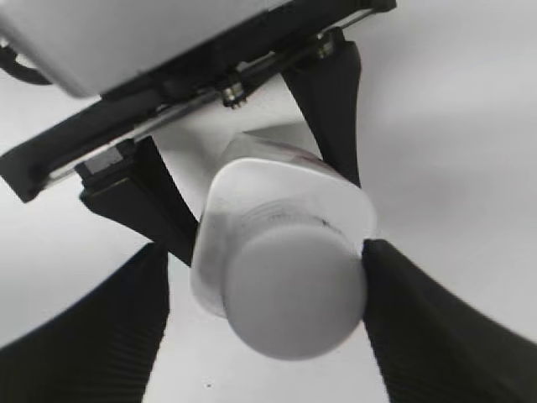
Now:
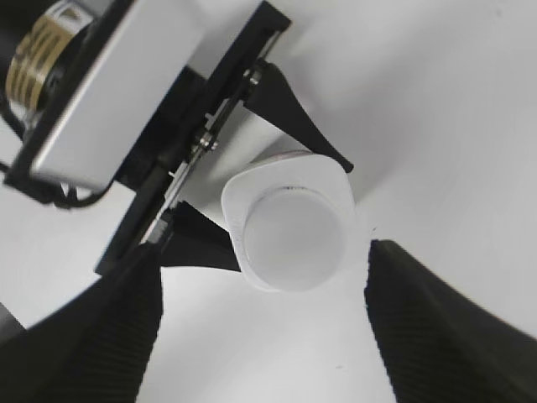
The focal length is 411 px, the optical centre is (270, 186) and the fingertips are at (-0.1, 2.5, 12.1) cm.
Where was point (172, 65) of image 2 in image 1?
out of view
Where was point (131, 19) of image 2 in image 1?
out of view
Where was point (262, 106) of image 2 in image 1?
[312, 87]
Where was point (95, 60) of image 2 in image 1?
out of view
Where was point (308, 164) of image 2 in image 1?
[341, 194]
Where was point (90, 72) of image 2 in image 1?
out of view
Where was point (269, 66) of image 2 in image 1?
[348, 46]
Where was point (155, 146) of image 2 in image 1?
[174, 69]
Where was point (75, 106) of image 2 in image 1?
out of view
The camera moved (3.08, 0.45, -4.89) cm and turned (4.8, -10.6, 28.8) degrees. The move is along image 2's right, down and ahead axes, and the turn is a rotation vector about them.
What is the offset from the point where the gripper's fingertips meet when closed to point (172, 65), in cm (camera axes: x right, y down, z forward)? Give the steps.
Match in image 1: out of view, so can't triangulate
Depth ≈ 12.7 cm
Right of the camera = (x - centre x) · depth / focal length = (172 - 270) · 12.7 / 411 = -3.0 cm
Down from the camera = (y - centre y) · depth / focal length = (65 - 186) · 12.7 / 411 = -3.7 cm
Offset = (right, down, depth) - fingertips = (-3.0, -3.7, 12.7) - (-0.1, 2.5, 12.1) = (-2.9, -6.2, 0.6) cm
Would the fingertips close on that exact spot? no
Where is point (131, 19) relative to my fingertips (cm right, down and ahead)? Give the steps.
Match in image 1: out of view, so can't triangulate
Depth ≈ 11.9 cm
Right of the camera = (x - centre x) · depth / focal length = (131 - 270) · 11.9 / 411 = -4.0 cm
Down from the camera = (y - centre y) · depth / focal length = (19 - 186) · 11.9 / 411 = -4.8 cm
Offset = (right, down, depth) - fingertips = (-4.0, -4.8, 11.9) - (-0.1, 2.5, 12.1) = (-3.9, -7.3, -0.2) cm
Would the fingertips close on that exact spot? no
